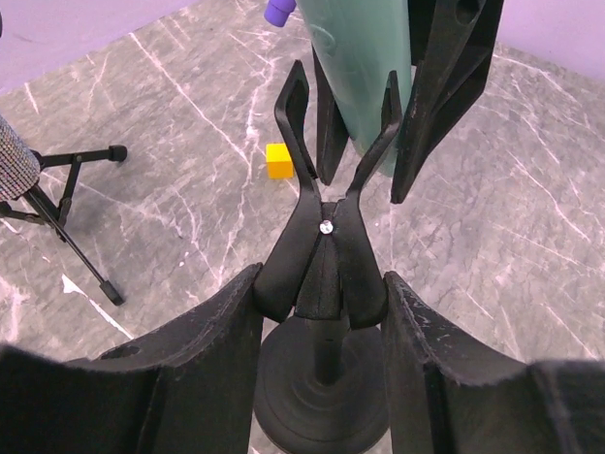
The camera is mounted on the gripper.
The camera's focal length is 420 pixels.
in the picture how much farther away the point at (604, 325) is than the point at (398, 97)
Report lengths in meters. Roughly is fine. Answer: 0.18
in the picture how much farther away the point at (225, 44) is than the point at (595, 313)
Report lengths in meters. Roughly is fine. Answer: 0.25
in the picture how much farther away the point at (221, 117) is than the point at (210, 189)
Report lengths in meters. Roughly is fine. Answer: 0.06
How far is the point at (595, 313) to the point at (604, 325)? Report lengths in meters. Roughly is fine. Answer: 0.01
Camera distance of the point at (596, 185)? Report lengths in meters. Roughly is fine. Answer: 0.41
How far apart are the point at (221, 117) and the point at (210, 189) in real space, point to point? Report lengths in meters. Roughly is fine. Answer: 0.11
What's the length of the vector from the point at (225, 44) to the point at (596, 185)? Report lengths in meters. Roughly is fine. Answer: 0.49
